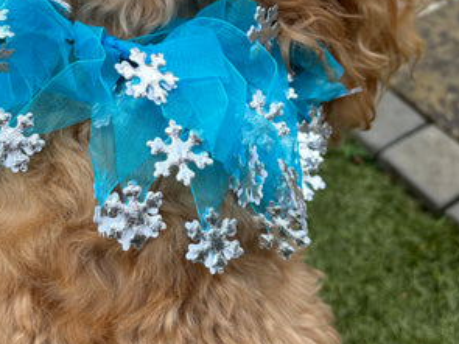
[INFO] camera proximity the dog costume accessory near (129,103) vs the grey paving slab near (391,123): The dog costume accessory
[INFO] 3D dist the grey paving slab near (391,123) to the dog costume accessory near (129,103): 0.656 m
